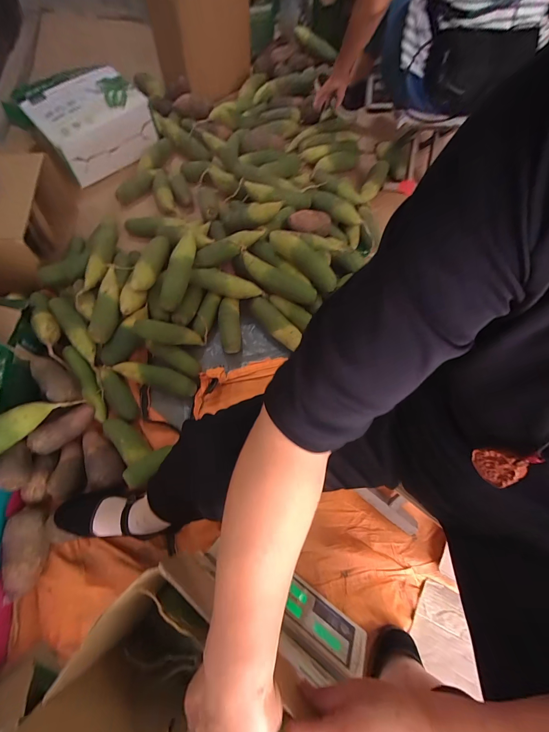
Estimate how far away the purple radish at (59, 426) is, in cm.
65.9
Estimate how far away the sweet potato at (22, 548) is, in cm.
59.3
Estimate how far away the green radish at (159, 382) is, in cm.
75.5
